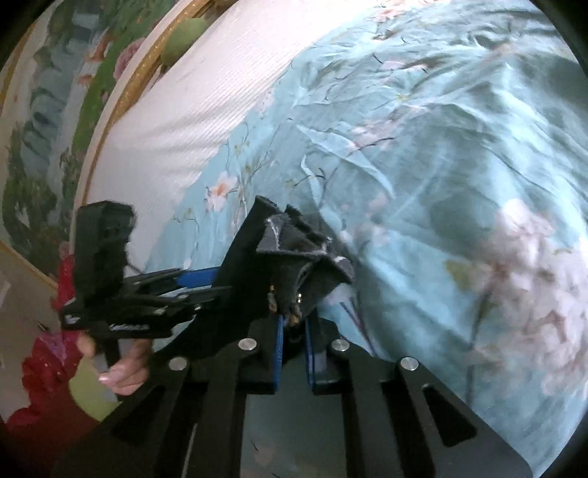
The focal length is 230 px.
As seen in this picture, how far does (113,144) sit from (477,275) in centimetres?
77.9

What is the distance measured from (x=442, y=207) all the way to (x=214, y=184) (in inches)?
19.65

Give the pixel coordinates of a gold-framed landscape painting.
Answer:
(47, 121)

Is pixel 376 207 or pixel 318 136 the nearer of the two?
pixel 376 207

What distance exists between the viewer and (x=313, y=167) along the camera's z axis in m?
0.20

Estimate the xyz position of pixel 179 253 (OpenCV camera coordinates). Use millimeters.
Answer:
(-282, 27, 520)

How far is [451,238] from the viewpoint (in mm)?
79

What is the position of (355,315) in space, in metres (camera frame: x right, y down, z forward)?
(0.031, 0.035, 0.103)

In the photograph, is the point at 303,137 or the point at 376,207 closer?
the point at 376,207

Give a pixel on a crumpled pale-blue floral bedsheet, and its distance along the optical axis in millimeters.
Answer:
(459, 154), 84 millimeters

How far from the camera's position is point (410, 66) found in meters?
0.15

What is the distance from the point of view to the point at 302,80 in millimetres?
354

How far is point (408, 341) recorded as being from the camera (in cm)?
7.8

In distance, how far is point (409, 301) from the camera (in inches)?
3.32

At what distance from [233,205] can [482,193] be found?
0.38 m

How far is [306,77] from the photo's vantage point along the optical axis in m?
0.34

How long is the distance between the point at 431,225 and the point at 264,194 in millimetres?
221

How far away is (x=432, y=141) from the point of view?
3.97 inches

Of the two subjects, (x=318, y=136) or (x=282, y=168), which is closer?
(x=318, y=136)
